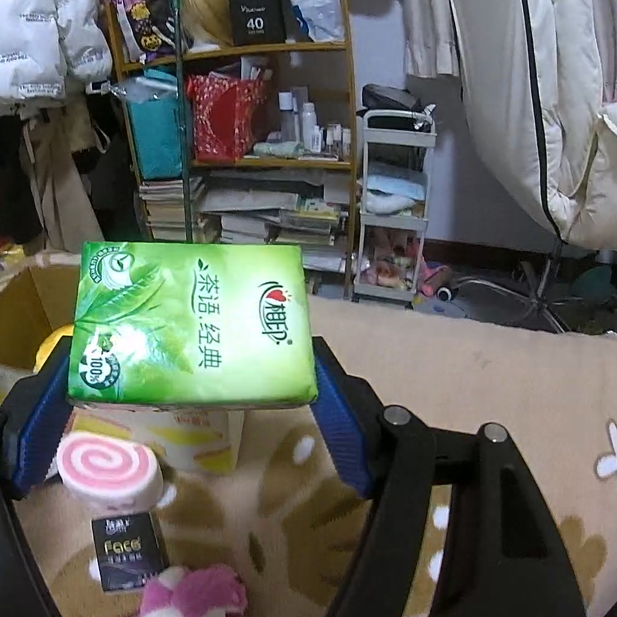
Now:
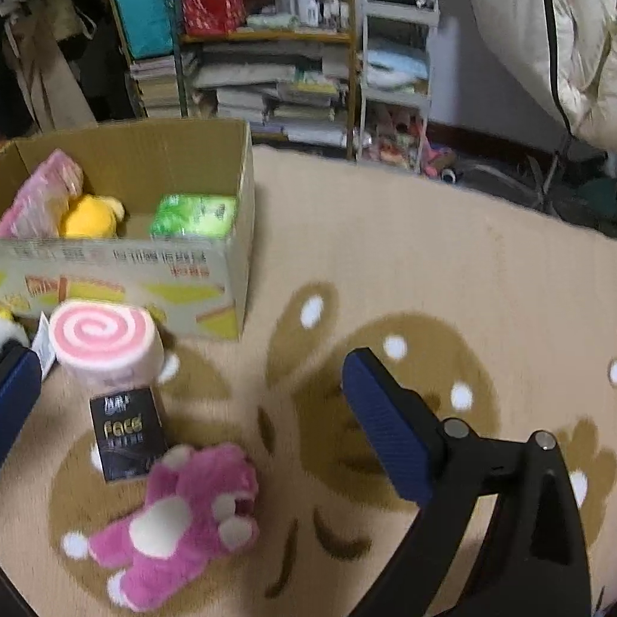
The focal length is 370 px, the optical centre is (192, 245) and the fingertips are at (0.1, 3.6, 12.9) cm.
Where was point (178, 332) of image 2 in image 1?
[177, 467]
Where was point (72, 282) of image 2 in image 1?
[80, 416]
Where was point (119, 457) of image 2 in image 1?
[117, 571]
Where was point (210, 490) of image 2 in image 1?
[202, 604]
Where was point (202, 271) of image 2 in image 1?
[203, 422]
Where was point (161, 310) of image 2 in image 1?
[162, 447]
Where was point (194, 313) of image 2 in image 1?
[193, 452]
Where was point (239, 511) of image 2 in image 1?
out of view
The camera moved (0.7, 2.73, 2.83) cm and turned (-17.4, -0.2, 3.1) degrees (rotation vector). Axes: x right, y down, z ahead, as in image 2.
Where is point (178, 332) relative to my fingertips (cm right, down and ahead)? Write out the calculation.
Match in image 1: (177, 467)
Lens distortion: large, but it has little effect on this depth
Without the rotation = (177, 467) rotated by (17.4, 0.2, -3.1) degrees = (188, 335)
Shift in x = 188 − 178 = 10 px
Pixels from centre = 188 − 192 = -4 px
Depth = (focal length × move right − pixels from centre × move ahead) / shift = (370 × 0.7 − (-4) × 2.83) / 10 = (259 − (-11.32)) / 10 = 270.32 / 10 = 27.0 cm
Right of the camera ≈ -1.0 cm
Down from the camera ≈ 6.5 cm
Offset = (right, down, depth) − fingertips = (-1.0, 6.5, 27.0) − (0.1, 3.6, 12.9) = (-1.1, 2.9, 14.1) cm
Between the fingers? no
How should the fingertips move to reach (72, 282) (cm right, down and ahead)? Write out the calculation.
Match in image 1: (80, 416)
Lens distortion: too large to triangulate
Depth ≈ 25.4 cm
Right of the camera ≈ -8.6 cm
Down from the camera ≈ 2.6 cm
Offset = (right, down, depth) − fingertips = (-8.6, 2.6, 25.4) − (0.1, 3.6, 12.9) = (-8.7, -1.0, 12.5) cm
Between the fingers? no
